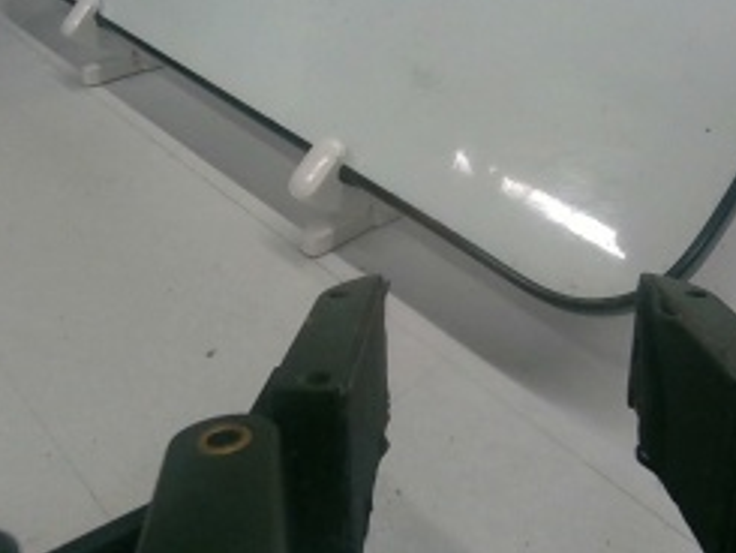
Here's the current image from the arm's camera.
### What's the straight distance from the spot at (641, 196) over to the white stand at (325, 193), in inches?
3.9 in

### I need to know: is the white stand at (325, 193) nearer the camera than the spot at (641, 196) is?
no

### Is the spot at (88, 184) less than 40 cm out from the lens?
yes

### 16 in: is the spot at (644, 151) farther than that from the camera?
no

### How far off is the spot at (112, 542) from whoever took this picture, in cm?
6.6 cm

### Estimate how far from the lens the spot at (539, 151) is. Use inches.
7.0 in

